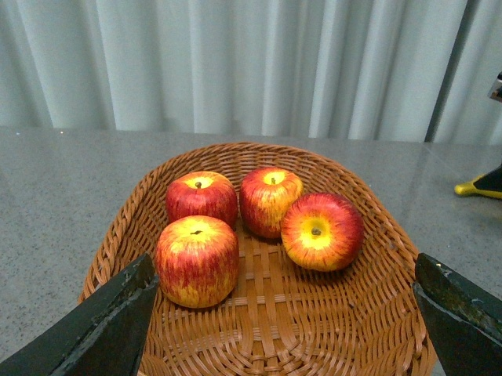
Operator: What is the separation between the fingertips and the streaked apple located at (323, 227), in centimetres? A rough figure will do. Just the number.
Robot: 17
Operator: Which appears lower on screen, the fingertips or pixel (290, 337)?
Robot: pixel (290, 337)
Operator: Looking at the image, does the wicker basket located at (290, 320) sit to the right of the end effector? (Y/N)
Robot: Y
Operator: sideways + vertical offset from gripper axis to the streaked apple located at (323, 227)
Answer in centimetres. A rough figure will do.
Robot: right 5 / down 8
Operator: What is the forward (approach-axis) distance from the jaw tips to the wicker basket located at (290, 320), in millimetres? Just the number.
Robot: 88
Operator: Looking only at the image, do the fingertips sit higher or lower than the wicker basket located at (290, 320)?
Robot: higher
